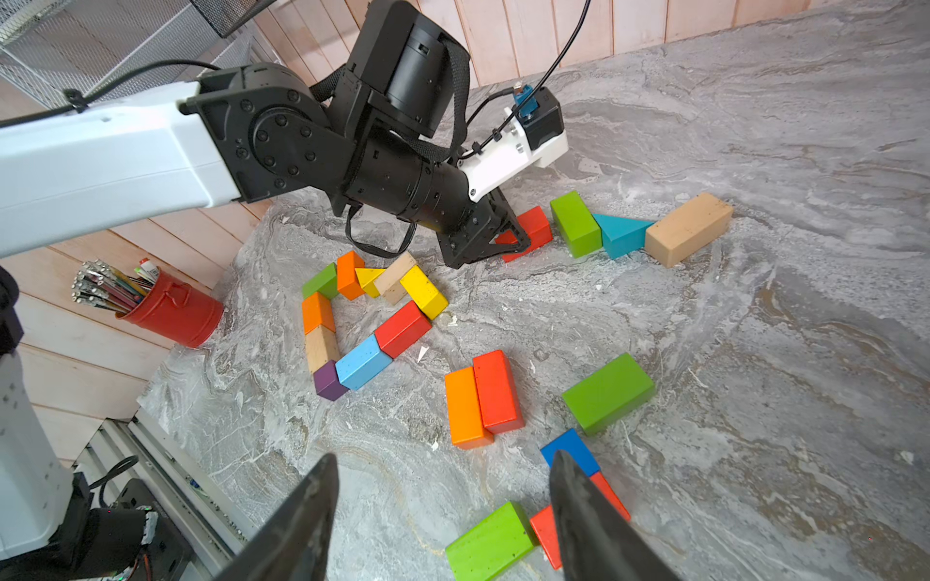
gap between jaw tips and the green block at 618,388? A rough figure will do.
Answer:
About 20cm.
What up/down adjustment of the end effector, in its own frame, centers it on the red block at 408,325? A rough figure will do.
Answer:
Move the gripper 11cm down.
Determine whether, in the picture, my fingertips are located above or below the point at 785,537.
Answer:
In the picture, the fingertips are above the point at 785,537.
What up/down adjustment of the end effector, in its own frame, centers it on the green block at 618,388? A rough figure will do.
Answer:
It's 9cm down in the gripper's frame.
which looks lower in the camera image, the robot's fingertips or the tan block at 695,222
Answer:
The robot's fingertips are lower in the camera image.
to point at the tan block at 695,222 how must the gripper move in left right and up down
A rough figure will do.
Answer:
Correction is 21cm to the right and 1cm up.
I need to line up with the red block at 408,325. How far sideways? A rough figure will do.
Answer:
It comes to 4cm to the left.
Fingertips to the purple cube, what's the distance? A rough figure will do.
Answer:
approx 31cm
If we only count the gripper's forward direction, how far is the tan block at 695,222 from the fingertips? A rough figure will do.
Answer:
21cm along the approach axis.
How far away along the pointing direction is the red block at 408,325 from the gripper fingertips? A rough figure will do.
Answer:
Roughly 24cm.
